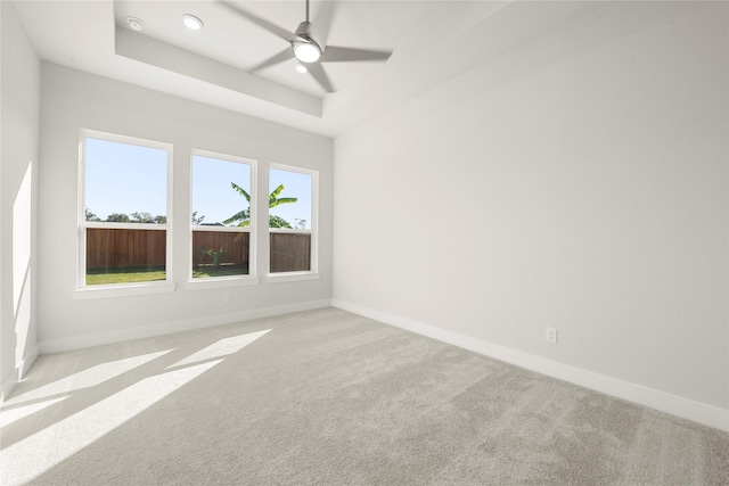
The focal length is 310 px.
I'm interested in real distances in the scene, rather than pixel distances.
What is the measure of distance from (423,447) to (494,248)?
1.96m

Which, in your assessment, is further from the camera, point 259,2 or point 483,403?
point 259,2

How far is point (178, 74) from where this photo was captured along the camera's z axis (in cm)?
317

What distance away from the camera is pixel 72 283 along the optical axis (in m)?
3.07

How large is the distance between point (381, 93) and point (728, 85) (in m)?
2.82

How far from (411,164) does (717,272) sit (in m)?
2.76

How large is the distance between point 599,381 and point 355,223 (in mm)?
3353

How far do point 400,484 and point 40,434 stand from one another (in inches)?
79.2

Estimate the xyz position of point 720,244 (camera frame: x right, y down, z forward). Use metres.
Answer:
(2.18, 0.01, 1.90)

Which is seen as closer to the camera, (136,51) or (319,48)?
(319,48)

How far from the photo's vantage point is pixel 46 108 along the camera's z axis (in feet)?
9.66

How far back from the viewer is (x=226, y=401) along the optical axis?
2135 mm

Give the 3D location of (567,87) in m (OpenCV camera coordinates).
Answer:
(1.66, -1.28, 2.53)

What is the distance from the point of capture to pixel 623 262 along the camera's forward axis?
226 centimetres

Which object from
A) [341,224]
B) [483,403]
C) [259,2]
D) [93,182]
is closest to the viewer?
[483,403]

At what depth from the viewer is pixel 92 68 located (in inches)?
121

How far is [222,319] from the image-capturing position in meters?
4.00

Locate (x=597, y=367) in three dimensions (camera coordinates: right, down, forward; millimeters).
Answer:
(1789, 954, 2377)

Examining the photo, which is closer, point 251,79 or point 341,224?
point 251,79

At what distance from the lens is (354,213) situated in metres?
4.76

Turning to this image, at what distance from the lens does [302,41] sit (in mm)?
2160

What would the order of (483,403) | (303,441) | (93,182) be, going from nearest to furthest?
(303,441) → (483,403) → (93,182)

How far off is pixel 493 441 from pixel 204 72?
13.6 feet
